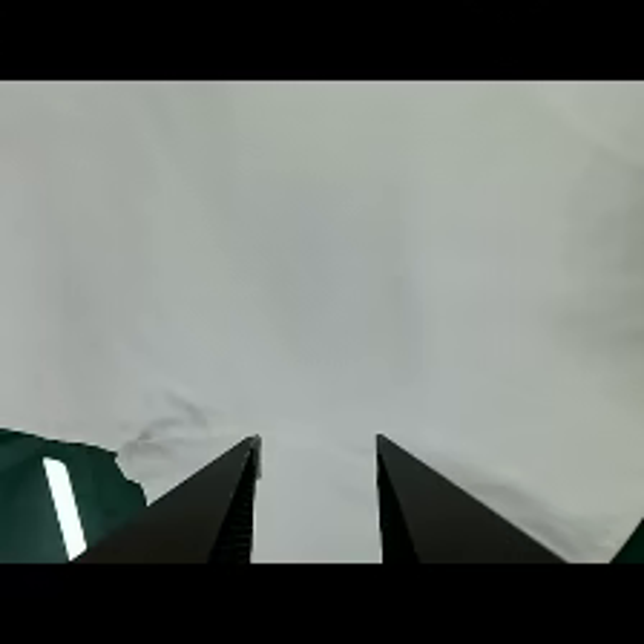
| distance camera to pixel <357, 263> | 28.3 cm |
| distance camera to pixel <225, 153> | 28.7 cm |
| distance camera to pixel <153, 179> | 30.7 cm |
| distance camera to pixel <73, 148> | 31.8 cm |
